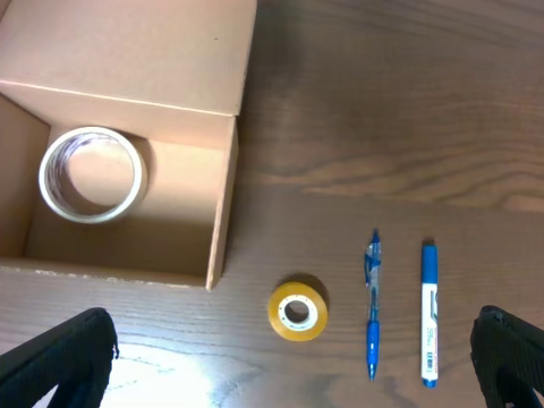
Q1. From the wrist camera's view, which side of the pen at [373, 256] faces toward the gripper: left or right?
A1. left

Q2. To fix the centring error on the pen at [373, 256], should the camera be rotated left or right?
A2. right

